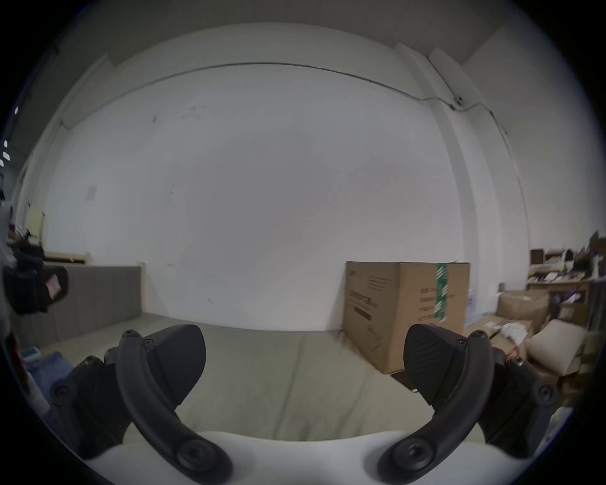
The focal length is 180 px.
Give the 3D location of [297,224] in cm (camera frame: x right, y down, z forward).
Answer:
(-3.5, -12.5, 123.0)

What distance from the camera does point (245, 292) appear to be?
1.128 meters

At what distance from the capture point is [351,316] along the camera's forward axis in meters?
1.048

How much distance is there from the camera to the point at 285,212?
1.226m

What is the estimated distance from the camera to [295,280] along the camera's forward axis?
1187mm

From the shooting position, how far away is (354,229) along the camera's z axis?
1.286 m

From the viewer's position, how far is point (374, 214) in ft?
4.342

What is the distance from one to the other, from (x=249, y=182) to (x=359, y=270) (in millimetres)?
957

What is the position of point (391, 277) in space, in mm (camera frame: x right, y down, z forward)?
(378, 148, 699)

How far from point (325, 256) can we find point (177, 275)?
1.075 metres

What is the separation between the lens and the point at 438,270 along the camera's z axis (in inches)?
26.06

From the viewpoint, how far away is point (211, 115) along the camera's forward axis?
122.1cm

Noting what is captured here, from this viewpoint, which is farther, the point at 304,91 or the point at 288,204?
the point at 304,91

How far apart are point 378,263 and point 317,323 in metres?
0.641

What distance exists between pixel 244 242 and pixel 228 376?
831mm

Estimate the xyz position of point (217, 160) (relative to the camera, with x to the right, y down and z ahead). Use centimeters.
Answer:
(-65.9, -63.2, 119.3)

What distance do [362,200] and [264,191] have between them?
2.447 feet

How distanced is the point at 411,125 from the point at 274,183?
1.709 m

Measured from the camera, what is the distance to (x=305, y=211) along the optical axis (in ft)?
4.095

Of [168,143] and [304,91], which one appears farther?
[304,91]

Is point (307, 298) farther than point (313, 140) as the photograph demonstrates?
No
